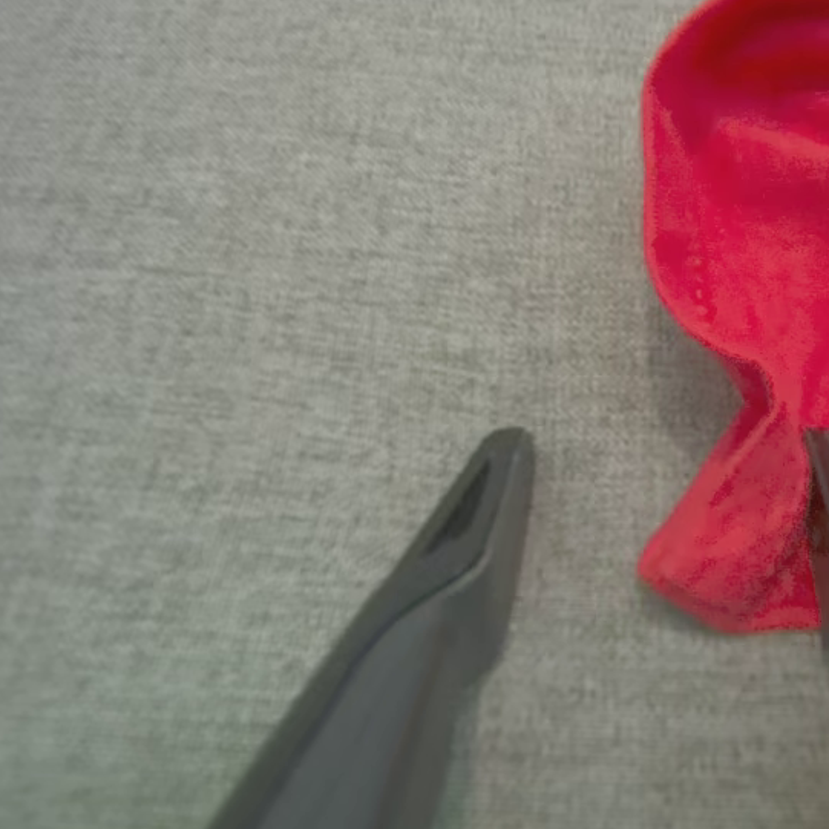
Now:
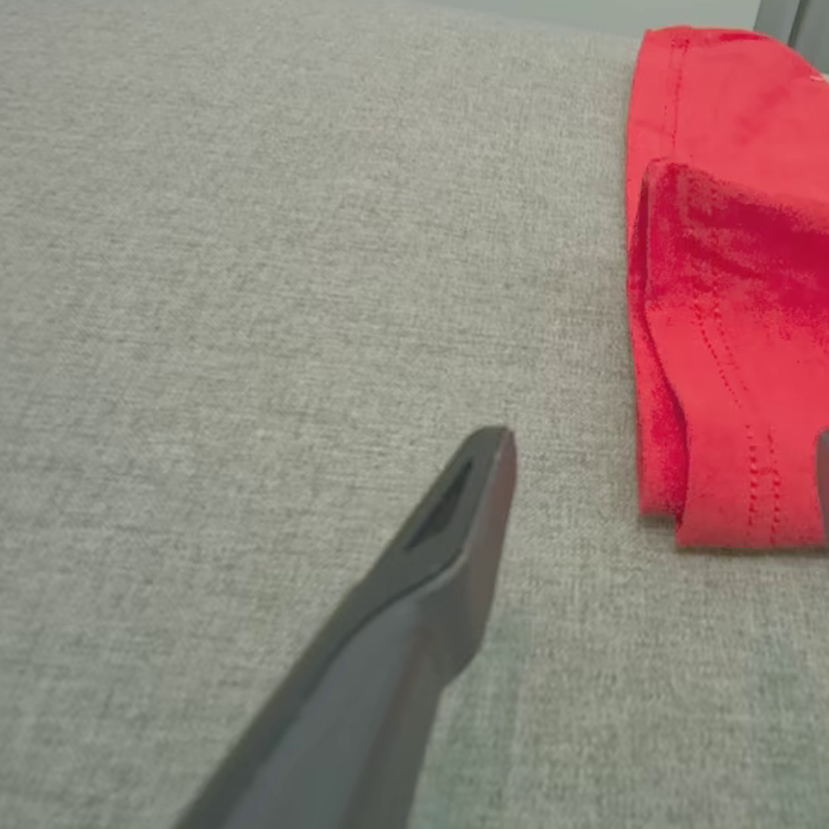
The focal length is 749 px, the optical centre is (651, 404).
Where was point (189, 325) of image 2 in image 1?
[202, 37]
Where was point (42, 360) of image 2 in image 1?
[28, 84]
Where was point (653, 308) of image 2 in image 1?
moved
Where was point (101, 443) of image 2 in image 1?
[108, 172]
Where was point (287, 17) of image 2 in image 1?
out of view
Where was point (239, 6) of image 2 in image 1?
out of view
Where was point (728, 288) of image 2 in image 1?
moved
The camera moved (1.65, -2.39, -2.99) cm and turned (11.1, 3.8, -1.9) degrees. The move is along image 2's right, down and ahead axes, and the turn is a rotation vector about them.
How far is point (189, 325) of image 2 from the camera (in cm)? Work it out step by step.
Same point in image 1: (202, 37)
Lens distortion: too large to triangulate
Depth ≈ 16.2 cm
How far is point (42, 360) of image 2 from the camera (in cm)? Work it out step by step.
Same point in image 1: (28, 84)
Lens distortion: too large to triangulate
Depth ≈ 14.9 cm
